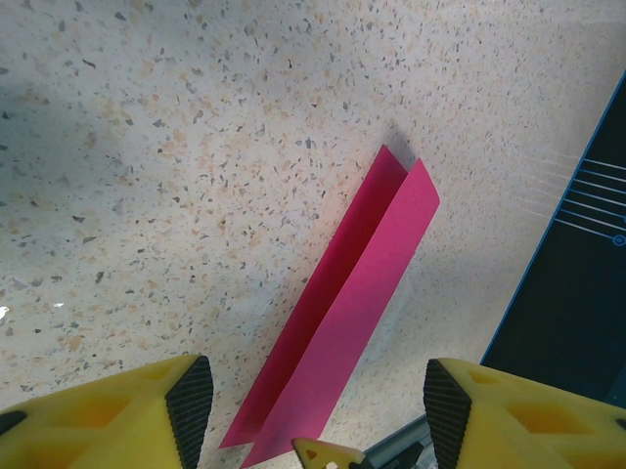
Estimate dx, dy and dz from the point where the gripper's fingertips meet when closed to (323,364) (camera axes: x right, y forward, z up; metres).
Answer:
(0.005, 0.132, -0.043)

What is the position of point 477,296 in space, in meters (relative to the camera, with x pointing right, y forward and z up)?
(0.203, 0.467, -0.077)

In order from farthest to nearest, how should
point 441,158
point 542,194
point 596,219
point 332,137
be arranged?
point 596,219
point 542,194
point 441,158
point 332,137

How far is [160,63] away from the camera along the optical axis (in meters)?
0.113

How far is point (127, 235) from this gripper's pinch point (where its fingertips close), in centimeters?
7.8

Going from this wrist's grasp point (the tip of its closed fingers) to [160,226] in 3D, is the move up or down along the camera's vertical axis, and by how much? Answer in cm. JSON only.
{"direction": "up", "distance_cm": 3.7}

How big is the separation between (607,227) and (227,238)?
67.8 cm

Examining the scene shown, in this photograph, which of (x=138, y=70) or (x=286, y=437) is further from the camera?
(x=286, y=437)

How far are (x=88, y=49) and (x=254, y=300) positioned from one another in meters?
0.120

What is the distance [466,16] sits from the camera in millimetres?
216

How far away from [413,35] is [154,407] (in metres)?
0.196

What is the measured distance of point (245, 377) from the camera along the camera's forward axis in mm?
200

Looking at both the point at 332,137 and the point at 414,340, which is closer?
the point at 332,137

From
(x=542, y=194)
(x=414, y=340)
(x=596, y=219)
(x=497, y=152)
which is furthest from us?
(x=596, y=219)

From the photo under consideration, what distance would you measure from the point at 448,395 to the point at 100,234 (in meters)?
0.109

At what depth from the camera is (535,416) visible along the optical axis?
2.72 inches

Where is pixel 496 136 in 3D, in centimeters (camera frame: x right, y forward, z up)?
(15.3, 31.5, 8.1)

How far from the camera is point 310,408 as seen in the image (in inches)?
9.39

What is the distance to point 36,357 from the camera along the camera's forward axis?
120mm

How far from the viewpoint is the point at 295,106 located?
0.508 feet

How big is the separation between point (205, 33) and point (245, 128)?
0.113ft

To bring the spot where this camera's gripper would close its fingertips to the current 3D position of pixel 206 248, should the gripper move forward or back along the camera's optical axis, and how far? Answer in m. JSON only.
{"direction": "forward", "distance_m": 0.058}

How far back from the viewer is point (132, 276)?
133 millimetres

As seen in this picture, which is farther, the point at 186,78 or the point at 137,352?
the point at 137,352

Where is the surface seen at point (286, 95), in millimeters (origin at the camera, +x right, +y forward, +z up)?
(-11, 149, 55)

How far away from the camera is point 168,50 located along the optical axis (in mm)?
113

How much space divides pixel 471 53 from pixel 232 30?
17.5cm
